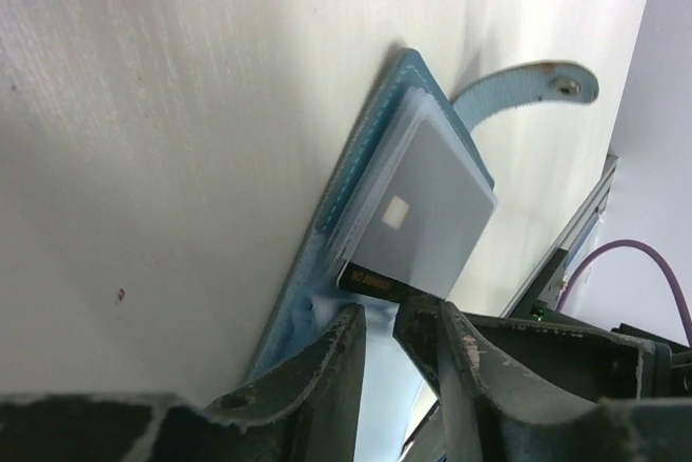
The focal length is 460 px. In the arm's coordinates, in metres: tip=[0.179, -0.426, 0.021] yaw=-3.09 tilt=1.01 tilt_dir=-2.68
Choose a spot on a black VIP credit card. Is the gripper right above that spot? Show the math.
Black VIP credit card: at (361, 281)
Going straight down, the gripper lands at: (362, 295)
Offset right in the image ≈ -0.008 m
Offset up in the image ≈ 0.013 m
Image right, in the arm's axes = (cos(yaw), sin(yaw)) = (cos(-3.09), sin(-3.09)) = (-0.999, -0.052)
Image up, in the arm's axes = (-sin(yaw), cos(yaw)) = (0.052, -0.999)
Move = offset right × image right + offset up × image up = -0.008 × (-0.999, -0.052) + 0.013 × (0.052, -0.999) = (0.009, -0.013) m
Goal = tip + move = (0.179, -0.426) + (0.009, -0.013) = (0.188, -0.439) m
Length of the move = √(0.009² + (-0.013)²) = 0.016 m
Lined up (within 0.02 m)? 0.016 < 0.02, so yes
